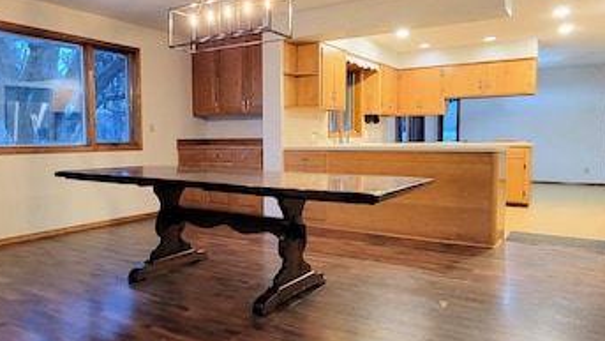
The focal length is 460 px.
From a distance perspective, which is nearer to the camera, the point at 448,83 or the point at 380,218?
the point at 380,218

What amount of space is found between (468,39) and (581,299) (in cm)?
437

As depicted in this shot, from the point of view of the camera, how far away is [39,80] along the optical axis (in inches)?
175

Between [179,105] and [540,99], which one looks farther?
[540,99]

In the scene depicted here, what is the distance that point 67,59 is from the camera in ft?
15.4

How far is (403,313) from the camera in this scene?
261 centimetres

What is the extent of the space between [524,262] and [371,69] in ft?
11.9

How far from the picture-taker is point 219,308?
2.63 m

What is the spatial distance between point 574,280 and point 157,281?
2.79 m

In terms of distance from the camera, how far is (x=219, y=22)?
3.21 meters

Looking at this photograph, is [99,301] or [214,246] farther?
[214,246]

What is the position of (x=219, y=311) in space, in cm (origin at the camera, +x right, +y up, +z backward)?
(-47, -78, -258)

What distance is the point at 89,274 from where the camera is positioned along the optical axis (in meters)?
3.23

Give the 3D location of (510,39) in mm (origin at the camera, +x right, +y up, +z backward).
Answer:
(2819, 1801, -6506)

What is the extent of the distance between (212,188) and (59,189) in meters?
2.82

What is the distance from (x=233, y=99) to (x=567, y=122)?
7057 mm

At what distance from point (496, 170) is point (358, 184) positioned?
2.19 m

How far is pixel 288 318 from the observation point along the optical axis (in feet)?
8.23

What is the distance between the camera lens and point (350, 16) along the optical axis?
4.61 metres

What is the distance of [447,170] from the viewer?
429 centimetres

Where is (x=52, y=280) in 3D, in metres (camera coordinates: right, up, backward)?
(-1.74, -0.75, -3.10)

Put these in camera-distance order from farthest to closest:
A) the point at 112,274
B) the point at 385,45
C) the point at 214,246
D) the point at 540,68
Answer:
1. the point at 540,68
2. the point at 385,45
3. the point at 214,246
4. the point at 112,274

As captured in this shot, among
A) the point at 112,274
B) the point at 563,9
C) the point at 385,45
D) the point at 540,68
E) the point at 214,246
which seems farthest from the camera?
the point at 540,68
